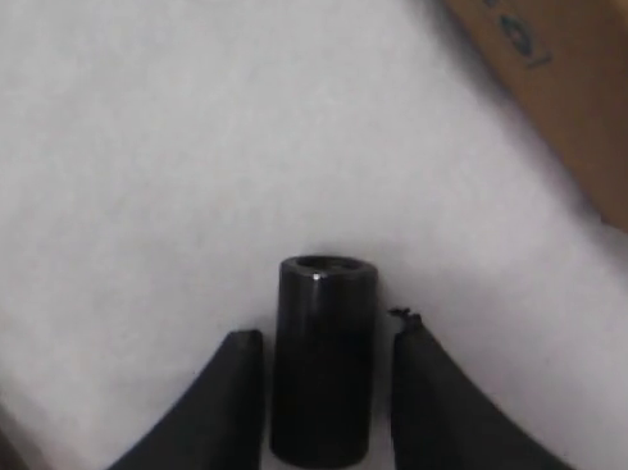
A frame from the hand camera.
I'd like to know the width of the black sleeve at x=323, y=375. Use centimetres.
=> About 1.9 centimetres, judging by the image.
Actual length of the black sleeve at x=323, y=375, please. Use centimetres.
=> 3.7 centimetres, roughly.
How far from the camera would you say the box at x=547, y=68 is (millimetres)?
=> Around 101 millimetres.
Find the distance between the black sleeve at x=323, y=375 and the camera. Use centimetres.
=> Roughly 11.0 centimetres.
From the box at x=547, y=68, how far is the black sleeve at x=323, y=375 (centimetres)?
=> Looks like 6.4 centimetres.
